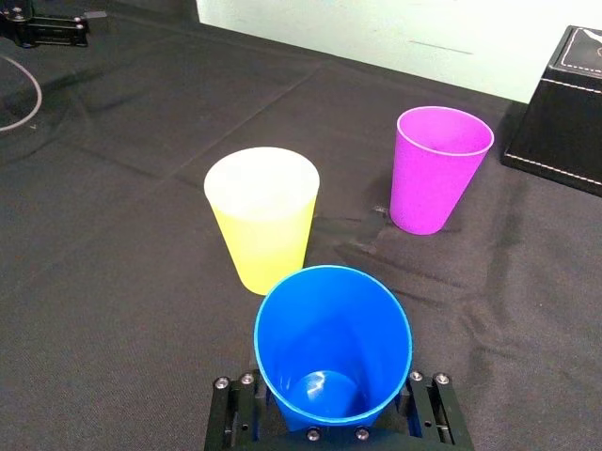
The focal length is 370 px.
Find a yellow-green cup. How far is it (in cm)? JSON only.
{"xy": [260, 188], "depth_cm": 23.5}
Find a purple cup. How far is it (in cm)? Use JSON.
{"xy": [444, 143], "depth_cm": 28.3}
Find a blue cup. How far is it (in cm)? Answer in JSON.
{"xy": [333, 337], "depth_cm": 18.2}
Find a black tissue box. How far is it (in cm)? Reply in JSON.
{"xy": [555, 146], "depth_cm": 32.3}
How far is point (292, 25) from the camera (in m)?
0.846
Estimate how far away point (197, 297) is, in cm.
24.9
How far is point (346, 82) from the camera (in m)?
0.481
